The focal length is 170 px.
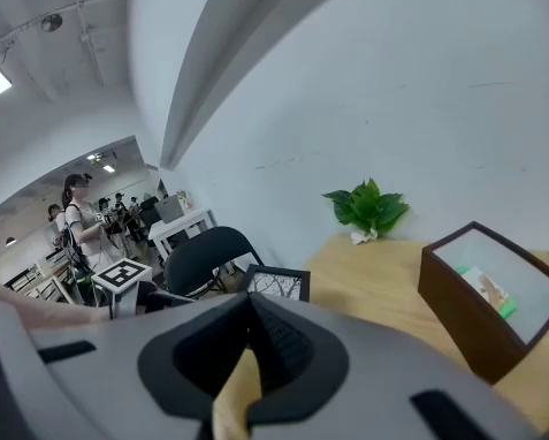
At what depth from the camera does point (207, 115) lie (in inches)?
31.72

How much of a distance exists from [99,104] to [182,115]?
241.3 cm

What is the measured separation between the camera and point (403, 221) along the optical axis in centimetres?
38.3

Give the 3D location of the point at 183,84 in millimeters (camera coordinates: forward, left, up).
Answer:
(590, 398, 618)

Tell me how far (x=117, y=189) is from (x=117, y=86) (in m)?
3.23

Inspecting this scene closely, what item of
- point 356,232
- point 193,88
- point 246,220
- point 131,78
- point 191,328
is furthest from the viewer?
point 131,78

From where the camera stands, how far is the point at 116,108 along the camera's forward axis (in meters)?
1.73

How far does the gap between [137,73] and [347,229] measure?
7.378ft

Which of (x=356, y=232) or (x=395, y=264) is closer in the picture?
(x=395, y=264)

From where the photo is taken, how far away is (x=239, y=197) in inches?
39.16

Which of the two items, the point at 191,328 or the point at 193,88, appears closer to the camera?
the point at 191,328

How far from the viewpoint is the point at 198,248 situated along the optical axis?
31.06 inches

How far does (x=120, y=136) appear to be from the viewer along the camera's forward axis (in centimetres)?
188.3

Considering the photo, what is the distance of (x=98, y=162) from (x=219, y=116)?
5.36 m

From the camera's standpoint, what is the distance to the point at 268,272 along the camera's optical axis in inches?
12.43

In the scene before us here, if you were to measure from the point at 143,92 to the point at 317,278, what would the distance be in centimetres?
211.8

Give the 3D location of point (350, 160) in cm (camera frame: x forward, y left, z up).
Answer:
(41.9, -19.6, 14.7)

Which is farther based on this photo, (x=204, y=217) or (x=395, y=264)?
(x=204, y=217)

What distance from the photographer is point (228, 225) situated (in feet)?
4.63

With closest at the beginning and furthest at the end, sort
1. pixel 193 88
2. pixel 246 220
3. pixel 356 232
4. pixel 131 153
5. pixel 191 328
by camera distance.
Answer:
pixel 191 328
pixel 356 232
pixel 193 88
pixel 246 220
pixel 131 153

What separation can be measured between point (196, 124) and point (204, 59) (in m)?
0.55

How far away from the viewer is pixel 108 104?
1.63 meters

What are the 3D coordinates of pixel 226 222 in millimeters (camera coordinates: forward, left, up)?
(1422, 404, -27)
